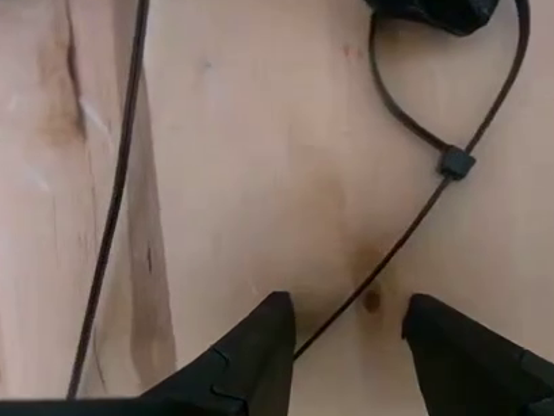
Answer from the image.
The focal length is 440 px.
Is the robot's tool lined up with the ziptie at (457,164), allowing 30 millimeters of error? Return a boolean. false
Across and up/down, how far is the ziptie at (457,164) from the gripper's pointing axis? 23 millimeters to the right, 37 millimeters up
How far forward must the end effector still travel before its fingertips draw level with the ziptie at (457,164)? 8 millimeters
